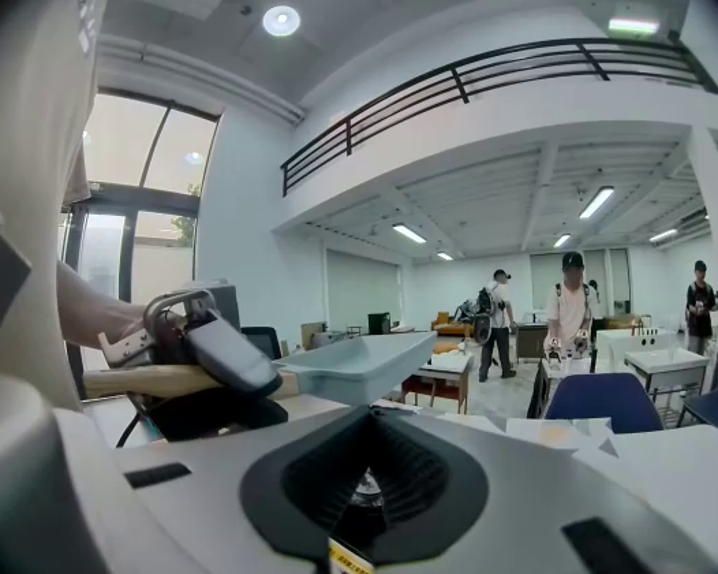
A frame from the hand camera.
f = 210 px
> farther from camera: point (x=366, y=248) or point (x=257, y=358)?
point (x=366, y=248)
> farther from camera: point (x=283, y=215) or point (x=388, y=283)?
point (x=388, y=283)
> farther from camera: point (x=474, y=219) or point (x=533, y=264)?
point (x=533, y=264)
